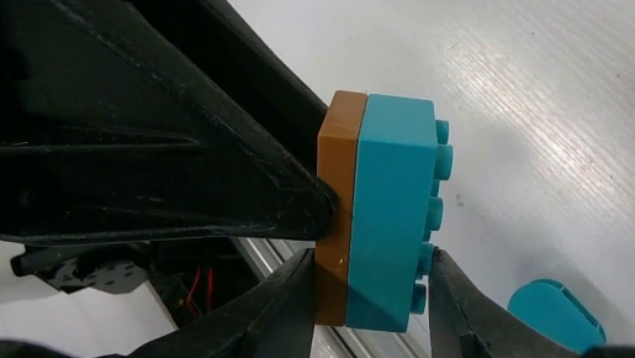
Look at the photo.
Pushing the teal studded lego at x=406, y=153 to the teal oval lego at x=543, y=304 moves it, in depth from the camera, farther
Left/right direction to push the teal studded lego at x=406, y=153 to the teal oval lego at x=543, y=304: right.
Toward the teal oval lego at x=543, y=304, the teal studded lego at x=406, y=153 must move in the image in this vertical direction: down.
